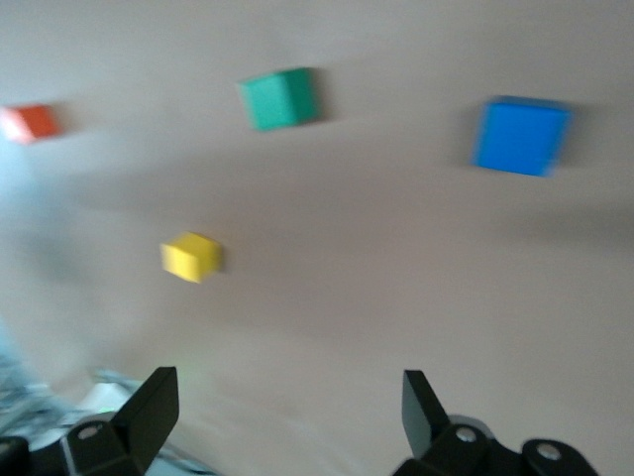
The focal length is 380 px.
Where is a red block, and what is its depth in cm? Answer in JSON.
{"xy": [27, 124], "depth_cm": 61.1}
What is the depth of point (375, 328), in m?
0.495
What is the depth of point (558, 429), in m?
0.430
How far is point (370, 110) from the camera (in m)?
0.373
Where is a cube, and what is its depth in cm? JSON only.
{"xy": [522, 133], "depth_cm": 27.9}
